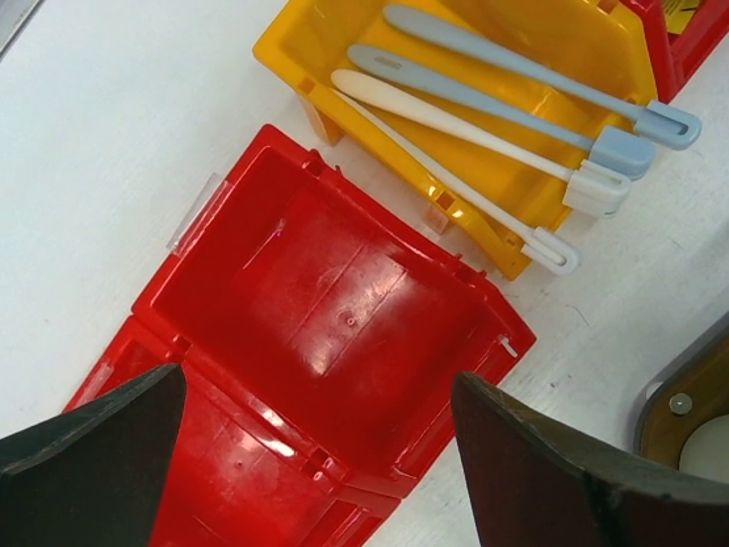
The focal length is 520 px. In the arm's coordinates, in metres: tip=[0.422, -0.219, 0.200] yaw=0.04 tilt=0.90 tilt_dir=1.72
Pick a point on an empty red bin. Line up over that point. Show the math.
Empty red bin: pixel (335, 304)
Spot straight below the gripper: (368, 350)
Offset right in the picture ≈ -0.021 m
Offset up in the picture ≈ 0.029 m
Picture right, in the arm's axes = (cos(yaw), sin(yaw)) = (cos(0.04), sin(0.04)) = (0.999, 0.040)
Picture up, in the arm's axes = (-sin(yaw), cos(yaw)) = (-0.040, 0.999)
Move = offset right × picture right + offset up × picture up = -0.021 × (0.999, 0.040) + 0.029 × (-0.040, 0.999) = (-0.022, 0.028) m
Target = tip + move = (0.422, -0.219) + (-0.022, 0.028) = (0.400, -0.191) m
Distance to move = √((-0.022)² + 0.028²) = 0.036 m
Lined up before moving (within 0.02 m)? 0.036 ≥ 0.02, so no
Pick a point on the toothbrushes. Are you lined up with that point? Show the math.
Toothbrushes: pixel (493, 108)
Spot straight below the gripper: (368, 350)
Offset right in the picture ≈ 0.071 m
Offset up in the picture ≈ 0.135 m
Picture right, in the arm's axes = (cos(yaw), sin(yaw)) = (cos(0.04), sin(0.04)) = (0.999, 0.040)
Picture up, in the arm's axes = (-sin(yaw), cos(yaw)) = (-0.040, 0.999)
Move = offset right × picture right + offset up × picture up = 0.071 × (0.999, 0.040) + 0.135 × (-0.040, 0.999) = (0.066, 0.138) m
Target = tip + move = (0.422, -0.219) + (0.066, 0.138) = (0.488, -0.081) m
Distance to move = √(0.066² + 0.138²) = 0.153 m
Lined up (within 0.02 m)? 0.153 ≥ 0.02, so no
